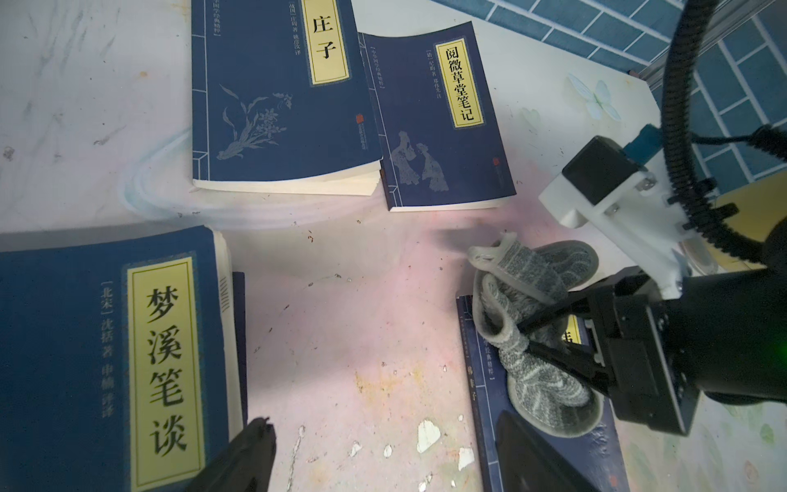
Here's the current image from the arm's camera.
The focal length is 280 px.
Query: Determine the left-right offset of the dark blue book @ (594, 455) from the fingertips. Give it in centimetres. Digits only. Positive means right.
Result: 18.1
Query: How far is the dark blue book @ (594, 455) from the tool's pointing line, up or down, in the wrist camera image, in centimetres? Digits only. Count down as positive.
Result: 15.7
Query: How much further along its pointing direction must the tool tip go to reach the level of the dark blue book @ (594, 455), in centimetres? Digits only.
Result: 7.8
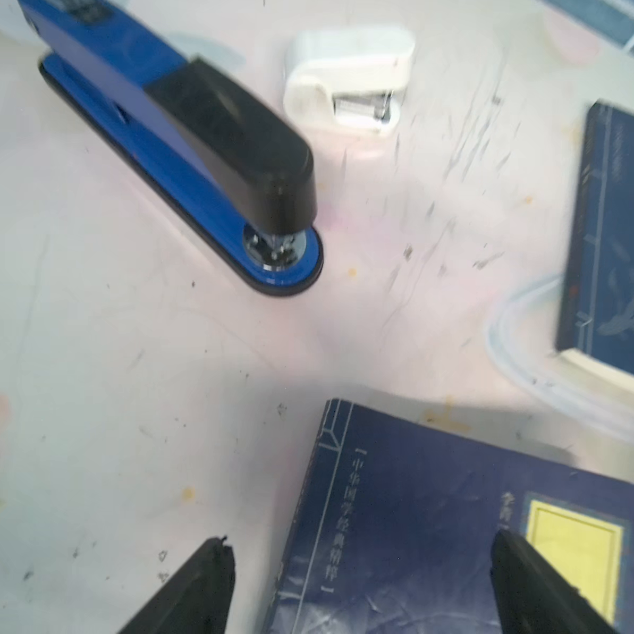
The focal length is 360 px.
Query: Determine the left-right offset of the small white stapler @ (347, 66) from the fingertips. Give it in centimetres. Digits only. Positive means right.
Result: -0.7
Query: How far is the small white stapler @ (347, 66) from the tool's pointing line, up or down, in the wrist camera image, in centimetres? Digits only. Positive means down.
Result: -11.9
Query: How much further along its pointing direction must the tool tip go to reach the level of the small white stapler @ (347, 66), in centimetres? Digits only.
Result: 14.1
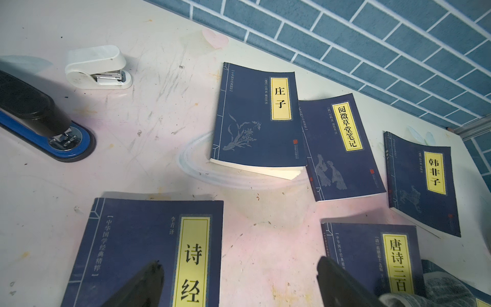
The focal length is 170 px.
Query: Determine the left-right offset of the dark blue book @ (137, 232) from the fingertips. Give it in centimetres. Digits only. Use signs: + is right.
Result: -10.0
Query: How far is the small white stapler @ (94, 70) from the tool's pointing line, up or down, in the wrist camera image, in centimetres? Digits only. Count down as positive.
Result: -8.9
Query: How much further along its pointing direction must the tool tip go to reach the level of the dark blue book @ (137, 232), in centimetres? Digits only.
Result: 5.9
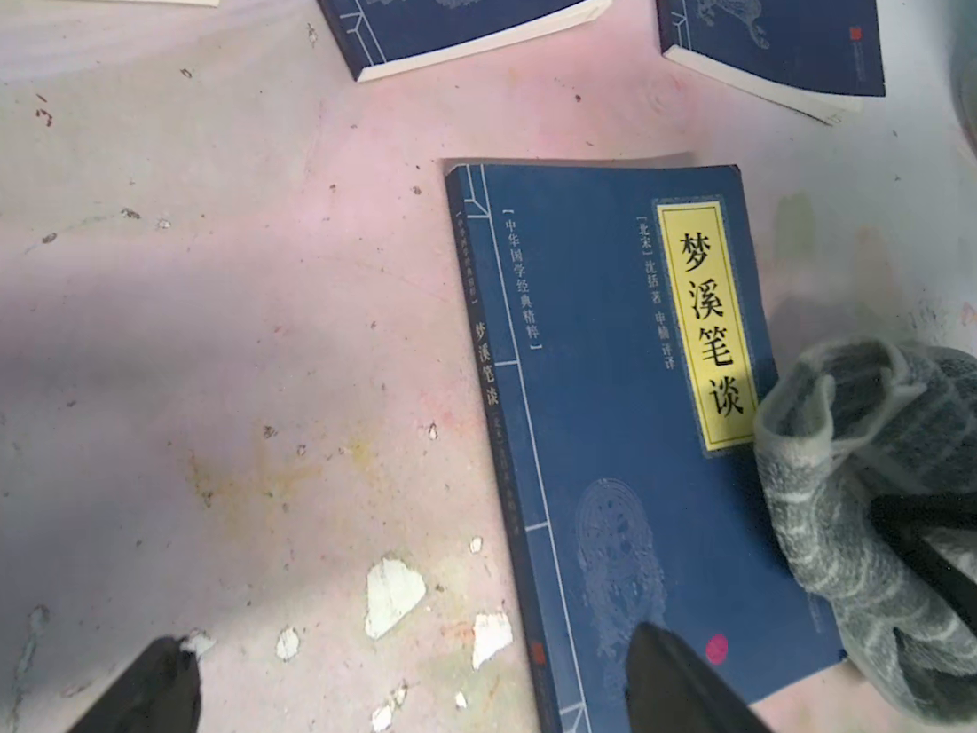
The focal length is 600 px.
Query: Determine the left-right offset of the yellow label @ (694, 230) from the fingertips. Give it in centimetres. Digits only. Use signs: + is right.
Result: 11.4
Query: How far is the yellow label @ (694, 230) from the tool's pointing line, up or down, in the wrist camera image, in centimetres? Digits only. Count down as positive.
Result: -0.4
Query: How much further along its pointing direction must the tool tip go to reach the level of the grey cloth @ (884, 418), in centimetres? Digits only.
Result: 12.1
